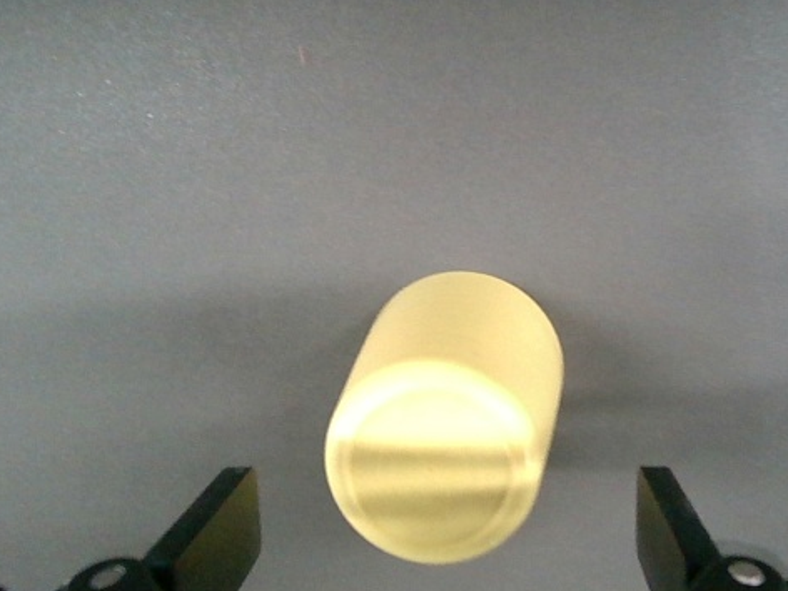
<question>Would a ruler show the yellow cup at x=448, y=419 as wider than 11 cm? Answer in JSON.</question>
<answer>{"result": false}</answer>
